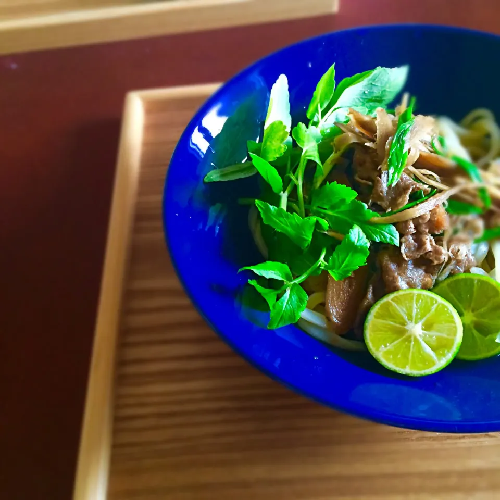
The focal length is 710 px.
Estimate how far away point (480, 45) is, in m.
0.328
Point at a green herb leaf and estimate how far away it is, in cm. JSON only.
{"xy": [363, 94], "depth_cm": 30.5}
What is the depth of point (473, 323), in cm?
28.3
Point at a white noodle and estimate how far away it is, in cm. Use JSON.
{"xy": [330, 337], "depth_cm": 30.0}
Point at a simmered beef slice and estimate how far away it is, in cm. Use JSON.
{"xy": [345, 299], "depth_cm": 29.8}
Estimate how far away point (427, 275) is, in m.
0.294
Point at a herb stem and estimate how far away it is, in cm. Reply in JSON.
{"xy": [300, 186], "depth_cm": 28.9}
